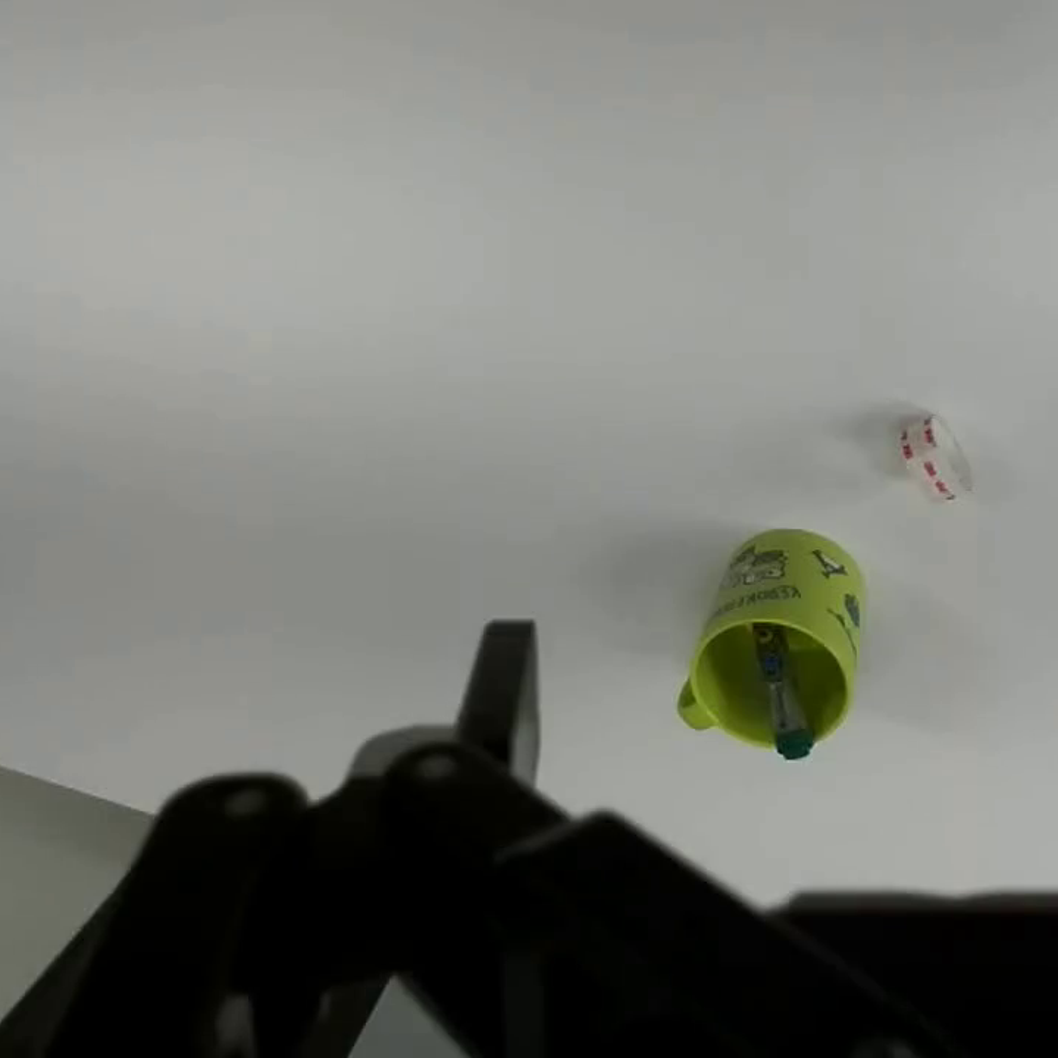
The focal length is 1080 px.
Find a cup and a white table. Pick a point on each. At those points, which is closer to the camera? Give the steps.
Cup: pixel (789, 597), depth: about 55.9 cm
White table: pixel (318, 443), depth: about 68.1 cm
Depths: 55.9 < 68.1
Answer: cup
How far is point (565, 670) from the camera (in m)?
0.725
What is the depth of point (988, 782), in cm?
68.1
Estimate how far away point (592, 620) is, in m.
0.697
